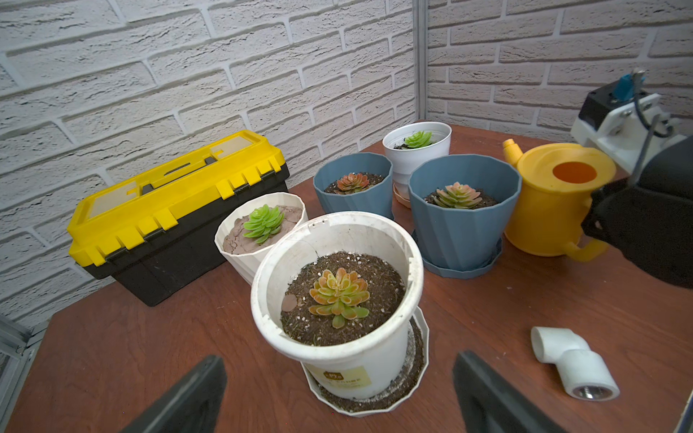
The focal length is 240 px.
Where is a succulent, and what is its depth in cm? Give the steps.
Location: (340, 292)
Opposite edges: (338, 328), (340, 268)
Size in pixels = sqrt((340 - 338)**2 + (328 - 268)**2) = 60 px
Actual size ~ 5.8 cm
Depth = focal length * actual size / size in pixels = 240 * 5.8 / 60 = 23.2 cm
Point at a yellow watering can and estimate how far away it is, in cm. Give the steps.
Location: (564, 170)
Opposite edges: (548, 255), (561, 143)
Size in pixels = sqrt((561 - 548)**2 + (255 - 143)**2) = 113 px
Actual size ~ 14.3 cm
Depth = focal length * actual size / size in pixels = 240 * 14.3 / 113 = 30.4 cm
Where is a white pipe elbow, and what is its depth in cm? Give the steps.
Location: (559, 346)
Opposite edges: (560, 375), (589, 349)
Size in pixels = sqrt((589 - 560)**2 + (375 - 349)**2) = 39 px
Actual size ~ 3.6 cm
Depth = focal length * actual size / size in pixels = 240 * 3.6 / 39 = 22.2 cm
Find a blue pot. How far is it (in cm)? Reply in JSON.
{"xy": [458, 236], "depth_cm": 31.0}
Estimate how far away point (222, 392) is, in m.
0.092
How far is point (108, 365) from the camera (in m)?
0.381
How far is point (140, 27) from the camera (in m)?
0.444
